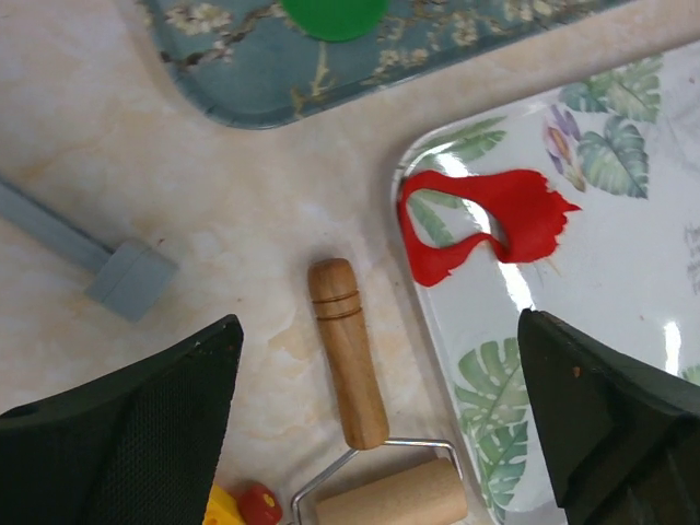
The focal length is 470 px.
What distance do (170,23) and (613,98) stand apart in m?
0.288

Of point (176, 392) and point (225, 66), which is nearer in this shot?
point (176, 392)

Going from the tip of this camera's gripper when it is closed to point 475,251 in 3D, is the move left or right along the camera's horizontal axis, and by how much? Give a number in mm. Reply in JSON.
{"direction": "right", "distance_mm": 72}

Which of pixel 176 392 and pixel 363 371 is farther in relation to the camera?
pixel 363 371

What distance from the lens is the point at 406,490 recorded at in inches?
11.81

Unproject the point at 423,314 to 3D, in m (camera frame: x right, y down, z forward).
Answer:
(0.047, 0.033, 0.298)

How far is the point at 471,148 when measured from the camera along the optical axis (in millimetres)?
302

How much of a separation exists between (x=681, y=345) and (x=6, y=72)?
0.482 m

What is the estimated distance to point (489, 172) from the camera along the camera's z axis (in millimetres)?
306

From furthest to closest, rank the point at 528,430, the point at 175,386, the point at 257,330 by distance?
the point at 528,430
the point at 257,330
the point at 175,386

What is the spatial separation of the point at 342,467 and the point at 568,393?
0.777 feet

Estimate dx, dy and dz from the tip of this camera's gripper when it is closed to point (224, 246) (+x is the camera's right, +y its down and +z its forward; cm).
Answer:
(-8.4, -2.9, 13.3)

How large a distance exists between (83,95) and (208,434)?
0.706 ft

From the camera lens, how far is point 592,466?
0.096m

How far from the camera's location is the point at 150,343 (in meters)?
0.281

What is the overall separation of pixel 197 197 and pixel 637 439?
0.816 feet

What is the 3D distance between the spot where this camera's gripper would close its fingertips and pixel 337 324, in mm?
127

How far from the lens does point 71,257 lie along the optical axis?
25.2 cm

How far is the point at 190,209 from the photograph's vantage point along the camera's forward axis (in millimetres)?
276

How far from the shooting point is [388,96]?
290 millimetres

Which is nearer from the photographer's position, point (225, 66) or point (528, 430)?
point (225, 66)

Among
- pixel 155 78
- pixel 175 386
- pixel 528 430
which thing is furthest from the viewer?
pixel 528 430

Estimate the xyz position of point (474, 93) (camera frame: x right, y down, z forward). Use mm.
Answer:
(81, -110, 301)

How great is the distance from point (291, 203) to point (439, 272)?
4.04 inches

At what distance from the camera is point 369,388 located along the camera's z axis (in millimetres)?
283

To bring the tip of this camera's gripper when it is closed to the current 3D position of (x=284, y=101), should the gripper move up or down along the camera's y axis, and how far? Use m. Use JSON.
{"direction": "up", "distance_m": 0.112}

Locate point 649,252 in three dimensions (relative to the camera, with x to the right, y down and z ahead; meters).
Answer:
(0.227, -0.008, 0.340)
